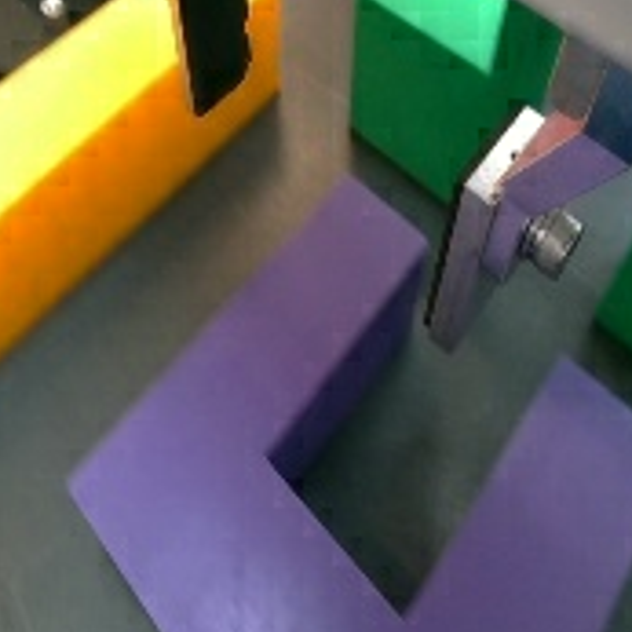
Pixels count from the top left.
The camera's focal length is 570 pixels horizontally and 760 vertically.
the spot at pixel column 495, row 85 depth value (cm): 16.6
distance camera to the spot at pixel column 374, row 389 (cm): 17.3
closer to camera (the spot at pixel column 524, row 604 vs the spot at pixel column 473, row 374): spot at pixel column 524, row 604
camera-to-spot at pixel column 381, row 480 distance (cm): 16.1
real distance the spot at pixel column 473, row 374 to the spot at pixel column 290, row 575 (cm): 8.2
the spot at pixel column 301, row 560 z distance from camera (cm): 12.1
